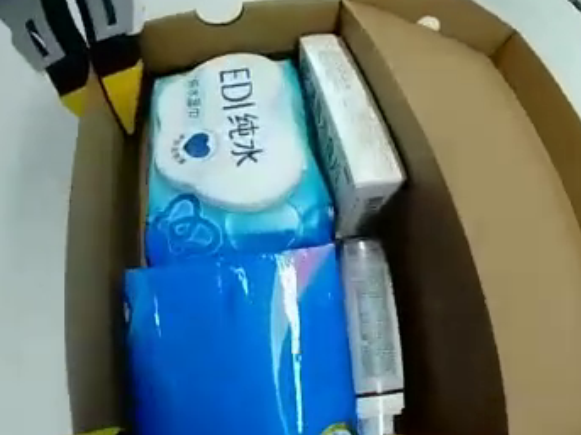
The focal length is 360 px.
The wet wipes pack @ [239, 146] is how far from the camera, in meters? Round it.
0.17 meters
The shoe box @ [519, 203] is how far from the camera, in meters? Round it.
0.16 meters
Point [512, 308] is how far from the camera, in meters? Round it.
0.12 meters
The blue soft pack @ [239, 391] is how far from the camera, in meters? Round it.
0.12 meters
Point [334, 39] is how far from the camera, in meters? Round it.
0.21 meters
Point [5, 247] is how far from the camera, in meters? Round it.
0.21 meters
